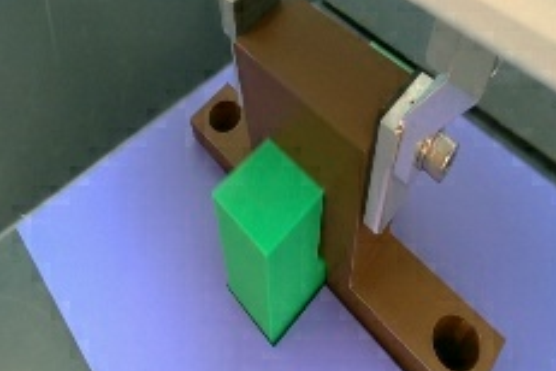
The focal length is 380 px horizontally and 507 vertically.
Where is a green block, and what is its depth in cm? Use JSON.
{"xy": [270, 213], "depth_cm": 13.7}
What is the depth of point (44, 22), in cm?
23.3
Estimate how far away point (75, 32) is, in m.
0.247
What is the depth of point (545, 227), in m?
0.201
